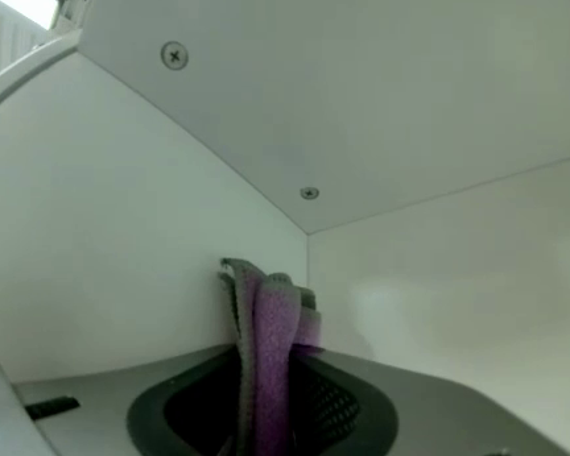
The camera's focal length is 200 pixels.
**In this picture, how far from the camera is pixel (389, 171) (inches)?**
5.6 in

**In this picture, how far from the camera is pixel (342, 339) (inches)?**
5.9 in

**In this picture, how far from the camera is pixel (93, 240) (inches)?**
2.4 in

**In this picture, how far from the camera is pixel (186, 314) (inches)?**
3.4 in

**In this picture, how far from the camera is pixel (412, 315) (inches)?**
5.1 in

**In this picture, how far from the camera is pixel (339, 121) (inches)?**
4.5 in

